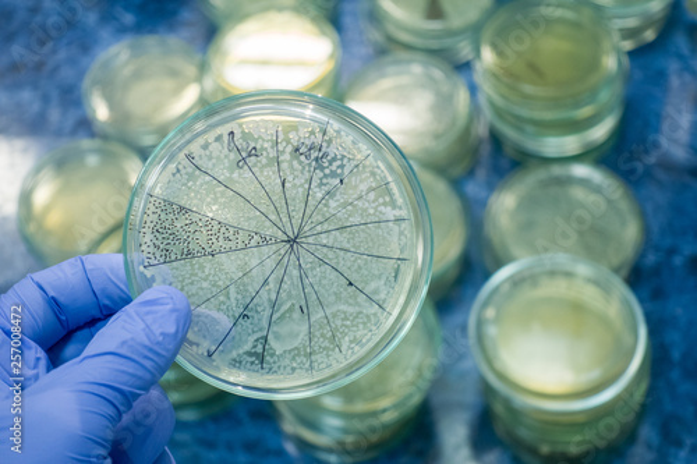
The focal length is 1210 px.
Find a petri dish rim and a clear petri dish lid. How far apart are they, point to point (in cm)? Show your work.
Petri dish rim: pixel (416, 208), depth ≈ 37.5 cm
Clear petri dish lid: pixel (283, 241), depth ≈ 36.7 cm
Offset across the image ≈ 4.2 cm
Depth offset = 37.5 - 36.7 = 0.8 cm
Distance = sqrt(offset across the image^2 + depth offset^2) = sqrt(4.2^2 + 0.8^2) = 4.3 cm
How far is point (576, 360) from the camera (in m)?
0.44
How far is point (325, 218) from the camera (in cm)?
36.7
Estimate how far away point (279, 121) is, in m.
0.37
